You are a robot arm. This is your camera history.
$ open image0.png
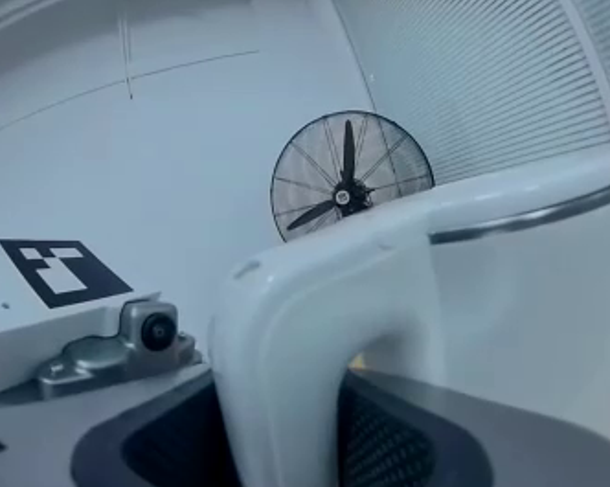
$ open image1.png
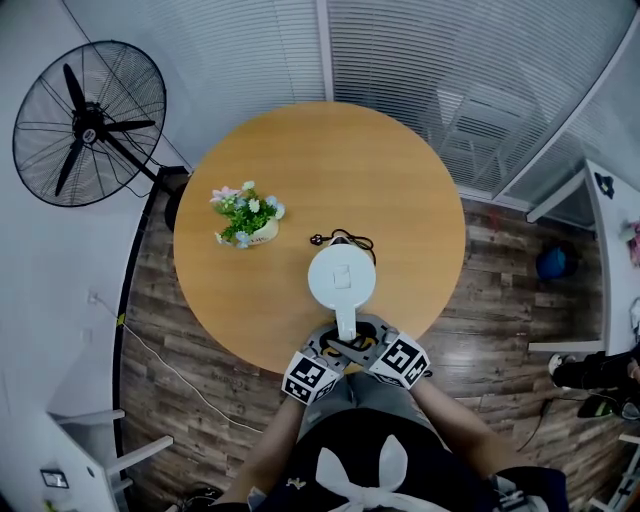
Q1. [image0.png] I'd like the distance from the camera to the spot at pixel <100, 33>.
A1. 1.3 metres

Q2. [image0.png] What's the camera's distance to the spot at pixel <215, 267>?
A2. 1.5 metres

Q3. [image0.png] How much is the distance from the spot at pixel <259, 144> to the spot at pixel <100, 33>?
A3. 1.4 metres

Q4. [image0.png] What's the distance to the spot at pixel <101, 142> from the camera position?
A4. 1.3 metres

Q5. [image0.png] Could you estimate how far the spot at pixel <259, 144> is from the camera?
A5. 1.5 metres

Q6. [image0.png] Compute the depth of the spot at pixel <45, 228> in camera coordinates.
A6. 1.3 metres

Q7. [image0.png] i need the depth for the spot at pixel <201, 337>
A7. 1.4 metres

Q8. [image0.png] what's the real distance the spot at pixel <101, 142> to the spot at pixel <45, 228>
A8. 0.6 metres

